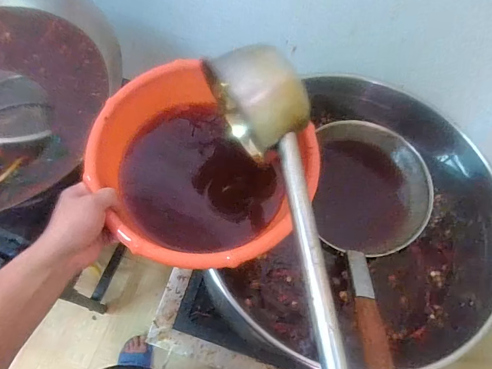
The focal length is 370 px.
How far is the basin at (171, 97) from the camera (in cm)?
55.8
